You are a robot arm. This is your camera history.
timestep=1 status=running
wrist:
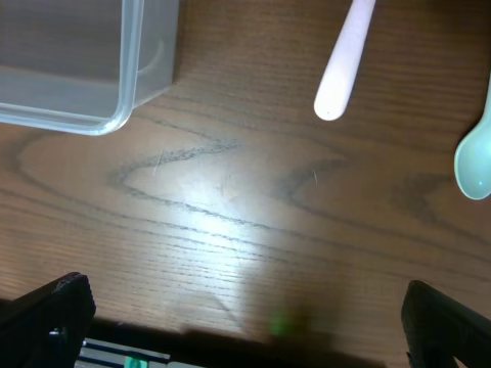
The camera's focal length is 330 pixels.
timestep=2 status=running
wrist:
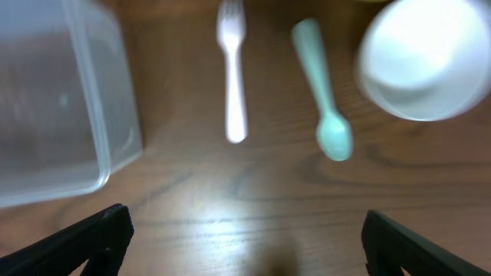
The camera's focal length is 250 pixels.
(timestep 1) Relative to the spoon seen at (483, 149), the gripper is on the left.
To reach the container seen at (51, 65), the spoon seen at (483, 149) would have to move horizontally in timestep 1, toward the left.
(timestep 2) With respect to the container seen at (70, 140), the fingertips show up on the right side of the frame.
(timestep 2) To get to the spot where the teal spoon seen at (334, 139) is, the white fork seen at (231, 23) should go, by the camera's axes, 11.6 centimetres right, 12.7 centimetres down and 0.8 centimetres forward.
